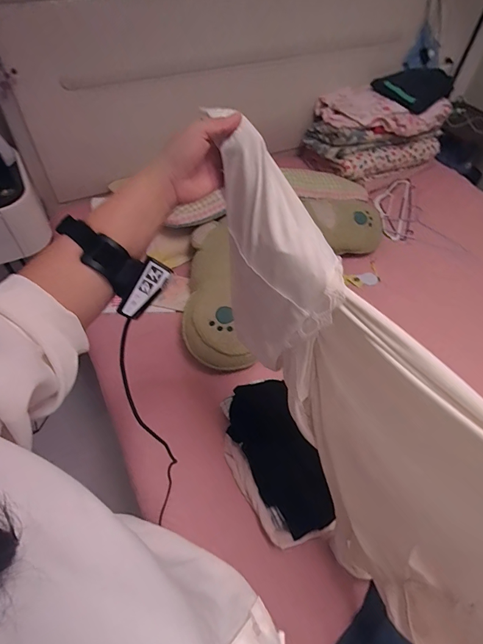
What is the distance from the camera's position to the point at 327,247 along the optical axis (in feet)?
1.474

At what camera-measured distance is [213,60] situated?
1.332m

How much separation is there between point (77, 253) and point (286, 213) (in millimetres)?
231

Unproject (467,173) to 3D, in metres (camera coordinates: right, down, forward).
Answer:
(1.190, -0.780, 1.954)

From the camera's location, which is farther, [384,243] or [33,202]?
[384,243]

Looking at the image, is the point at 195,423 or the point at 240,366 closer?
the point at 195,423

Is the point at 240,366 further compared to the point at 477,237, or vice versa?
the point at 477,237

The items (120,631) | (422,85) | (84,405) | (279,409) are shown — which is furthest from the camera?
(422,85)

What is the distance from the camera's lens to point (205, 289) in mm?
1105

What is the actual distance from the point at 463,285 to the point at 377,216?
1.437 ft

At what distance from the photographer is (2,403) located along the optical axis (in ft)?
0.878

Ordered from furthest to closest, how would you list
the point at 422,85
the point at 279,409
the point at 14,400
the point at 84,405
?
the point at 422,85, the point at 279,409, the point at 84,405, the point at 14,400

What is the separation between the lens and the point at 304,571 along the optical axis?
0.770m

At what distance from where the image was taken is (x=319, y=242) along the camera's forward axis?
443 millimetres

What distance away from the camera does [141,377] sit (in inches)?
40.32

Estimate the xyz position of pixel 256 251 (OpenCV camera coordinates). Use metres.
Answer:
(0.018, -0.087, 0.455)

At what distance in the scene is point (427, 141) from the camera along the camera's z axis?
160.6 centimetres

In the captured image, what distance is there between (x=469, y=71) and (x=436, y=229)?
1120 mm

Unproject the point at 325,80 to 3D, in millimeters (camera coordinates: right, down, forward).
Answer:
(370, -1064, 1642)

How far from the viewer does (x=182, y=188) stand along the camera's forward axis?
0.423 meters

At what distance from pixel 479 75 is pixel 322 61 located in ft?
3.322

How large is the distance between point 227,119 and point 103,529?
0.408 m

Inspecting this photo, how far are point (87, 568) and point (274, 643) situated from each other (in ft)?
0.796
